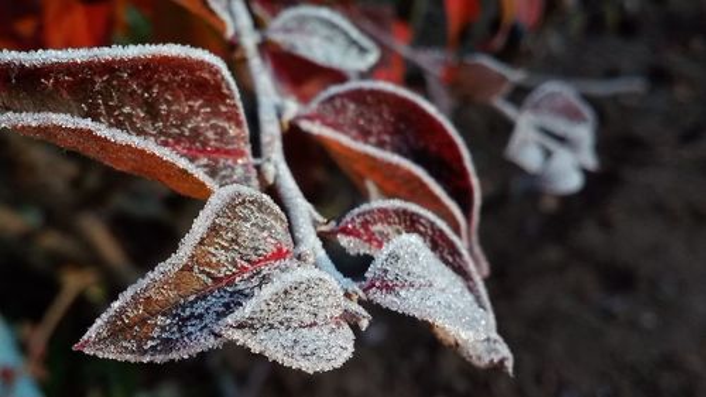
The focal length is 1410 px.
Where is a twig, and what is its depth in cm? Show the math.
Location: (590, 84)
Edge pixels: (514, 81), (647, 88)
Span in the image = √((647 - 514)² + (88 - 81)²) = 133 px
Real span ≈ 3.2 cm
Depth = focal length × real span / span in the image = 1410 × 3.2 / 133 = 33.9 cm
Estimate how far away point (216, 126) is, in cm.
10.6
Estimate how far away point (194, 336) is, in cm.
8.9
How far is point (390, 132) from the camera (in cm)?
12.0
